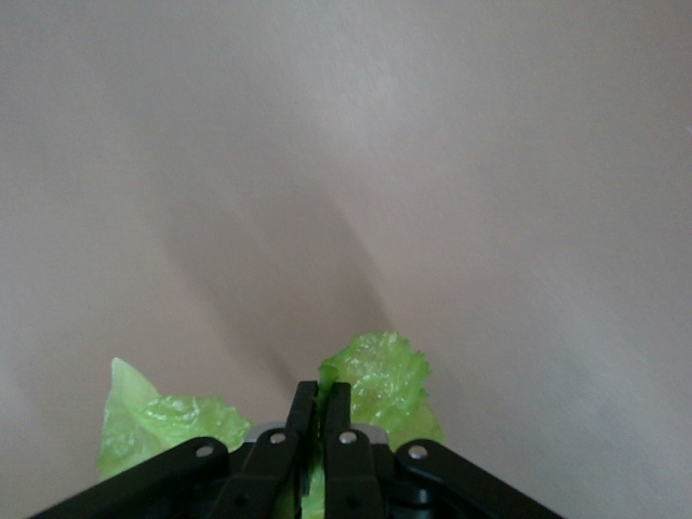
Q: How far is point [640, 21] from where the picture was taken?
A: Point [640, 21] is at a depth of 23 cm.
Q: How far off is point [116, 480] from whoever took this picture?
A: Point [116, 480] has a depth from the camera of 10 cm.
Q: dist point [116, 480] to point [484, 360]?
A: The segment joining point [116, 480] and point [484, 360] has a length of 23 cm.
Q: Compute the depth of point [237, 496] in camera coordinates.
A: Measured from the camera, point [237, 496] is 9 cm away.
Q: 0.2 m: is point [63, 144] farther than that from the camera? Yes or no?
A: Yes
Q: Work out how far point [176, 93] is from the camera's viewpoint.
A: Seen from the camera, point [176, 93] lies at a depth of 28 cm.
